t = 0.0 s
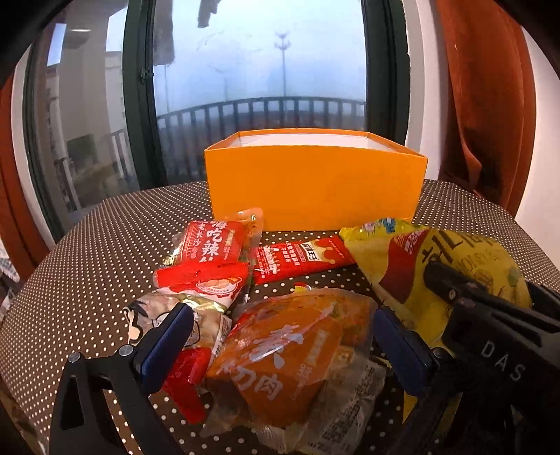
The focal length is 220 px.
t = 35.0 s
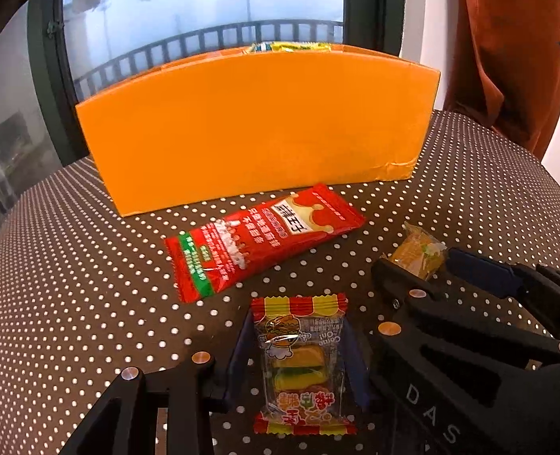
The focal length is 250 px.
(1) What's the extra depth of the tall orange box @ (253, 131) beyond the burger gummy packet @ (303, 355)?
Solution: Around 0.075 m, I think.
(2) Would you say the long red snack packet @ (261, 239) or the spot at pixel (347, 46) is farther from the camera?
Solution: The farther one is the spot at pixel (347, 46).
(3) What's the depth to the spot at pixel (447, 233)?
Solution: Close to 0.169 m.
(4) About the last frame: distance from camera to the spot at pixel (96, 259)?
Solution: I'd estimate 0.172 m.
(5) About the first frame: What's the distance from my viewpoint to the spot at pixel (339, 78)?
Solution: Estimated at 0.513 m.
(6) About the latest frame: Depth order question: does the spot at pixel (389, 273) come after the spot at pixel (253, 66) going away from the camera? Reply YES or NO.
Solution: NO
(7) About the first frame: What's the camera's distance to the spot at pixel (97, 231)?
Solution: Estimated at 0.325 m.
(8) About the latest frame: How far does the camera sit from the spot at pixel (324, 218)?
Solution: Its depth is about 0.173 m.
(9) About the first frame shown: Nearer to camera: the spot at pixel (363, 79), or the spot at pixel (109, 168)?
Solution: That would be the spot at pixel (363, 79).
